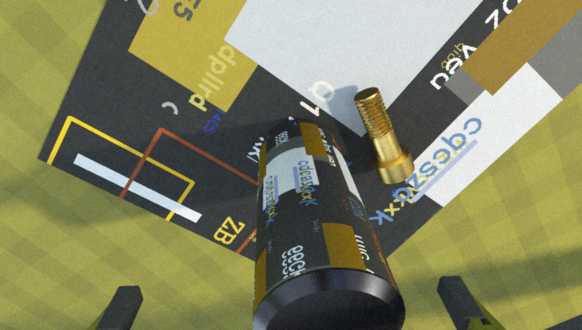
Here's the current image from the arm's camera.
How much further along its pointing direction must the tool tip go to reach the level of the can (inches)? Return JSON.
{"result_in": 0.3}

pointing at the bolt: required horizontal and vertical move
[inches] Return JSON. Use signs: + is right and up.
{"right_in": 2.3, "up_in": 0.4}

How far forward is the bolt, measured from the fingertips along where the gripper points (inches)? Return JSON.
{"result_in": 4.2}

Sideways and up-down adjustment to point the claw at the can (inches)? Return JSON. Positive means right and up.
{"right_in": 0.4, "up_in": 0.6}

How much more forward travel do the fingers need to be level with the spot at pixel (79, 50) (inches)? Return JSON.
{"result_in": 4.7}

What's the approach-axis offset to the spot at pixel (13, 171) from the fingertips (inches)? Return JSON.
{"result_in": 4.7}

